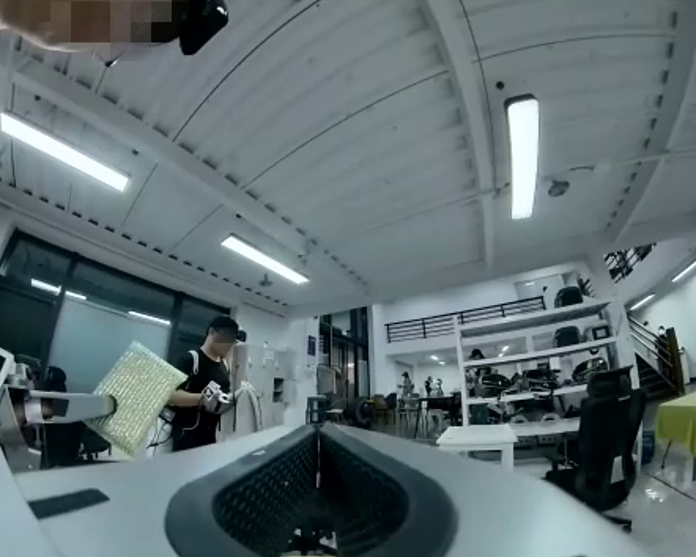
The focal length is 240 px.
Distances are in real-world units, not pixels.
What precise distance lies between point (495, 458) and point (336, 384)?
149.66 inches

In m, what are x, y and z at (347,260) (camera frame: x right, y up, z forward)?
(-0.010, 0.257, 3.360)

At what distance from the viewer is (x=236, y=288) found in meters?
3.932

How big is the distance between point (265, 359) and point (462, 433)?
299.8 cm

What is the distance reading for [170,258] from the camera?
304.8 centimetres

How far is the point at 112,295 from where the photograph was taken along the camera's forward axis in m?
2.599

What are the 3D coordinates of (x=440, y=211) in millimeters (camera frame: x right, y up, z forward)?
(990, 728, 2503)

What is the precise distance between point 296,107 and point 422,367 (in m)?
7.139

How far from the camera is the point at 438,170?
2.028 meters

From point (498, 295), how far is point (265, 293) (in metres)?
7.204

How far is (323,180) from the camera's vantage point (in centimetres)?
209.8

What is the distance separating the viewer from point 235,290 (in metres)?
3.898

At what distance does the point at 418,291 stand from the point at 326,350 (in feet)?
8.961

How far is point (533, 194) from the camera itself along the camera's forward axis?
169.9 centimetres

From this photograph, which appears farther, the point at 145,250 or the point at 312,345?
the point at 312,345

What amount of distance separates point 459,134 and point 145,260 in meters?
4.058

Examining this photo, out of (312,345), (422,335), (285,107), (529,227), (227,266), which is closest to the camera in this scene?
(285,107)

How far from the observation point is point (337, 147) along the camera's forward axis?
1808mm

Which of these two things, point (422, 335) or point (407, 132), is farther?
point (422, 335)

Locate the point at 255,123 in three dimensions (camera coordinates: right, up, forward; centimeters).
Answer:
(-64.7, 116.7, 154.9)

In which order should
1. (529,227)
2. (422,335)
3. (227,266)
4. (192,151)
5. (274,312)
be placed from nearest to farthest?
(192,151), (529,227), (227,266), (274,312), (422,335)

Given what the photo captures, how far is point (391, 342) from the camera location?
6.826 m

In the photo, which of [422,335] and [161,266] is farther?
[422,335]
